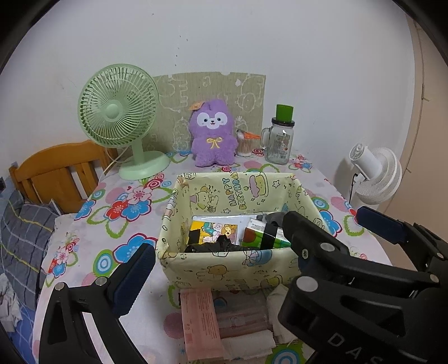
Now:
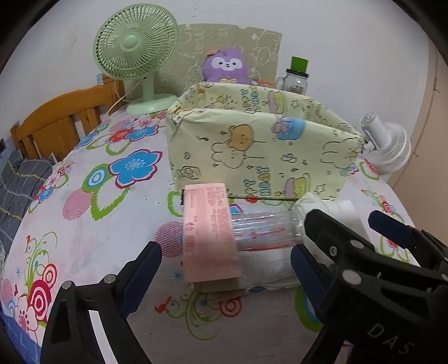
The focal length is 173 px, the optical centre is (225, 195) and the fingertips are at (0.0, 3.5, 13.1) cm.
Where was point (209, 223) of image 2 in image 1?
[200, 324]
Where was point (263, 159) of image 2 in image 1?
[238, 276]
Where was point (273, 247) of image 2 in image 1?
[249, 332]
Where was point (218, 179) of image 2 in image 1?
[205, 286]
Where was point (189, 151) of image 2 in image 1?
[179, 276]
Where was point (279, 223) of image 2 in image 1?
[252, 318]
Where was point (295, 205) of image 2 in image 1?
[268, 297]
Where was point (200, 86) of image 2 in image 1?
[183, 180]
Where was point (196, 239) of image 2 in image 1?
[192, 336]
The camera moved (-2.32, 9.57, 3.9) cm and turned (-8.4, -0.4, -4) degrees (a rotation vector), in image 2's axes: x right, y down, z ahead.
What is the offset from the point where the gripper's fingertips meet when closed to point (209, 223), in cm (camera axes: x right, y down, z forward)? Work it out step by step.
Same point in image 1: (200, 324)
Lens distortion: too large to triangulate
Depth by eye ≈ 13.0 cm
Right of the camera = (x − centre x) × depth ÷ focal length = (209 − 225) × 13.0 ÷ 173 = -1.2 cm
Down from the camera = (y − centre y) × depth ÷ focal length = (223 − 195) × 13.0 ÷ 173 = 2.1 cm
Offset = (right, down, depth) − fingertips = (-1.2, 2.1, 13.0) − (0.0, 3.5, 13.1) = (-1.2, -1.4, -0.1) cm
Would closing now pinch that exact spot? maybe
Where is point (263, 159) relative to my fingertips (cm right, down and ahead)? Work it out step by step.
Same point in image 1: (238, 276)
Lens distortion: too large to triangulate
Depth by eye ≈ 14.8 cm
Right of the camera ≈ 3.4 cm
Down from the camera ≈ -3.2 cm
Offset = (right, down, depth) − fingertips = (3.4, -3.2, 14.8) − (0.0, 3.5, 13.1) = (3.4, -6.7, 1.7) cm
Would closing now pinch that exact spot? no
